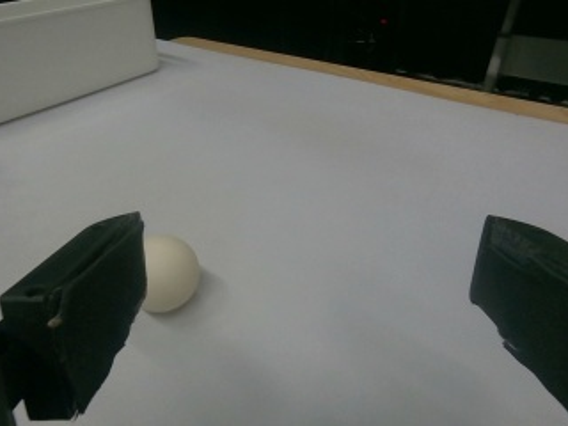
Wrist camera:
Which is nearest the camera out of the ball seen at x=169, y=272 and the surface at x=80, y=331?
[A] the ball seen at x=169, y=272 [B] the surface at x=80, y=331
B
